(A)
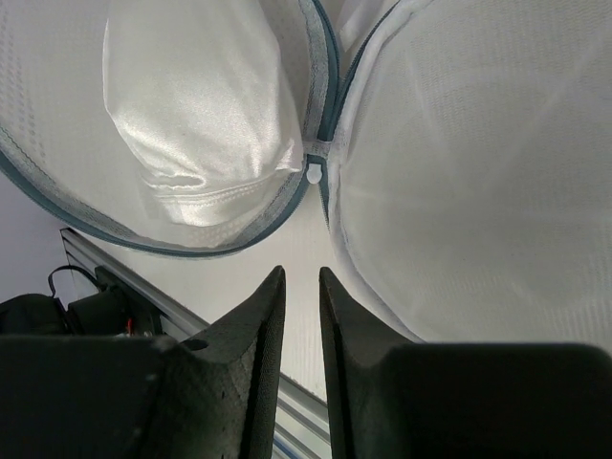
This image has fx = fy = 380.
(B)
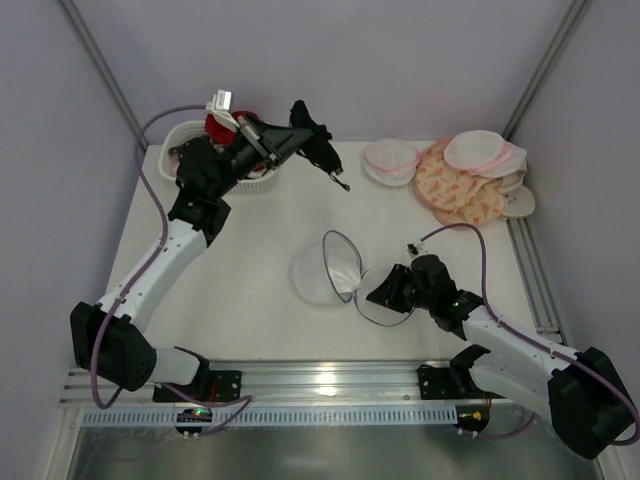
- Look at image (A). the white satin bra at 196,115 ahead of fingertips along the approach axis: 3.9 cm
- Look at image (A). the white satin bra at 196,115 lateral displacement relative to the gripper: left: 3.9 cm
